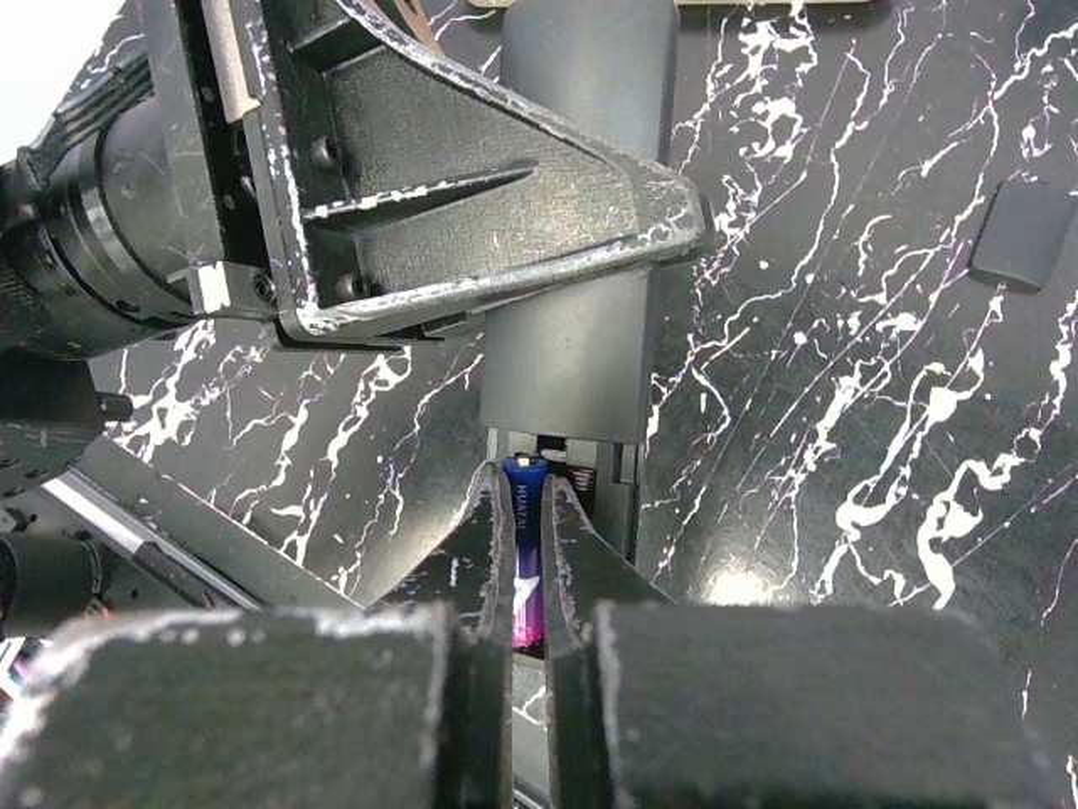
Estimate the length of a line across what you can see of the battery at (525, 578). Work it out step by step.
True size ≈ 4.1 cm
Edge pixels: (525, 455), (525, 646)
Apparent size = 646 − 455 = 191 px
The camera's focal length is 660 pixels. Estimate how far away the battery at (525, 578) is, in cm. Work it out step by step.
Distance from the camera = focal length × true size / apparent size = 660 × 4.1 / 191 = 14.2 cm
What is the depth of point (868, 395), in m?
0.357
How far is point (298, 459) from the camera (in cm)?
42.0
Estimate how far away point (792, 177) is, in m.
0.391
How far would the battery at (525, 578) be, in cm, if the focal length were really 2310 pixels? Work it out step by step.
Distance from the camera = focal length × true size / apparent size = 2310 × 4.1 / 191 = 49.6 cm
